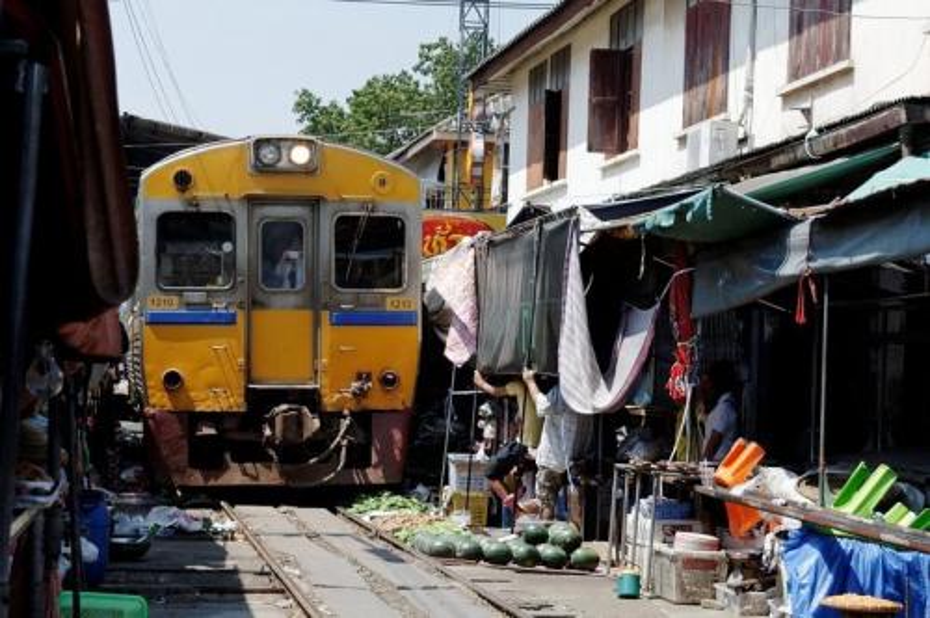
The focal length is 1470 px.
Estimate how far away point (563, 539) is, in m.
10.750
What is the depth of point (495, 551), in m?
10.758
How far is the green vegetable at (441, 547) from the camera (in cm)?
1103.1
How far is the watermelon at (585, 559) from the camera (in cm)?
1056.2
